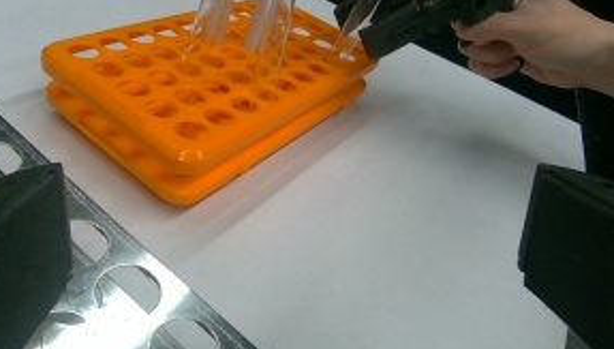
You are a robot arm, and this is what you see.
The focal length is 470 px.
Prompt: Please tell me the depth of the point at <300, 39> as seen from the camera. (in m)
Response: About 0.371 m.

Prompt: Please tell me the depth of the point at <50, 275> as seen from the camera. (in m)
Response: About 0.076 m.

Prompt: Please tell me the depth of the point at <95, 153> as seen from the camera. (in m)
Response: About 0.266 m.

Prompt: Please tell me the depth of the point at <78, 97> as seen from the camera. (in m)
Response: About 0.242 m.

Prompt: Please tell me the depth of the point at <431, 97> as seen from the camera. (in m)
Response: About 0.478 m.

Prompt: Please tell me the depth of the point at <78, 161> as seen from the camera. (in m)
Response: About 0.257 m.

